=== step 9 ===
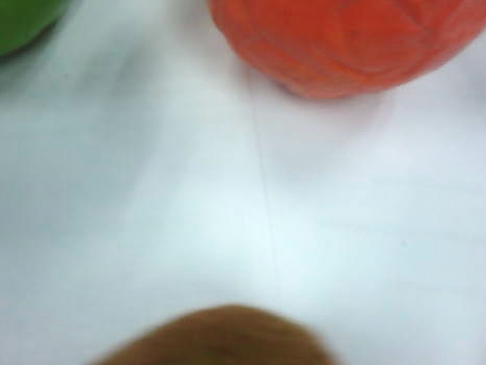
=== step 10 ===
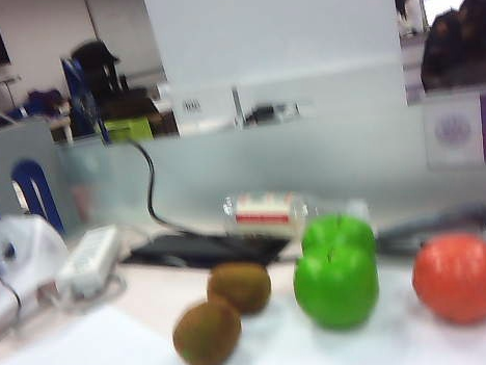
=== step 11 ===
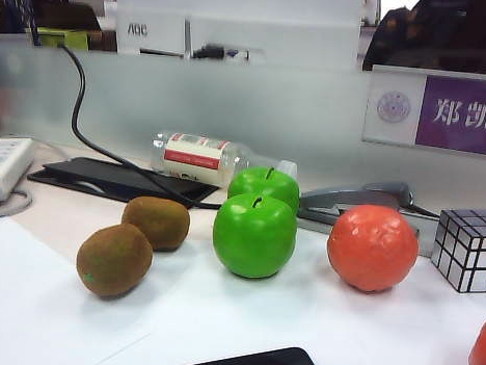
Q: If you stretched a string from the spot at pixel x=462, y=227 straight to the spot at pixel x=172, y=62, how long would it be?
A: 17.3 inches.
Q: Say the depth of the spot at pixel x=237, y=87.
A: 25.6 inches.
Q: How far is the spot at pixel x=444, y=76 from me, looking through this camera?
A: 20.9 inches.
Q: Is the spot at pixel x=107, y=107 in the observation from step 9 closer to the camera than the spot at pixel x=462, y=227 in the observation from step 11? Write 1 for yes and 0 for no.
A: 1
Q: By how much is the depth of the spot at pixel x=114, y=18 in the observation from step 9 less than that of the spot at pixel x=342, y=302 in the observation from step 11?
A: 10.2 inches.
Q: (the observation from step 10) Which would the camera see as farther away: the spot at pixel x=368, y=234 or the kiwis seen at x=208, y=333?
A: The spot at pixel x=368, y=234.
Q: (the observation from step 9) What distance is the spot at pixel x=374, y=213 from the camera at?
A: 5.3 inches.
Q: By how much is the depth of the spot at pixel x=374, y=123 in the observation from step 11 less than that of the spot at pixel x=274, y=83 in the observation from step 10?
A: 9.8 inches.
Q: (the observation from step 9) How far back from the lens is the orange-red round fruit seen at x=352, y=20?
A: 3.8 inches.
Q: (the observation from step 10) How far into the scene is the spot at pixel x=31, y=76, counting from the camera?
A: 179.1 inches.
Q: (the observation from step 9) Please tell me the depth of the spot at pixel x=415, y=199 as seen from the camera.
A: 5.4 inches.
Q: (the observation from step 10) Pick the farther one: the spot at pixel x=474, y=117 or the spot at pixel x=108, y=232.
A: The spot at pixel x=108, y=232.
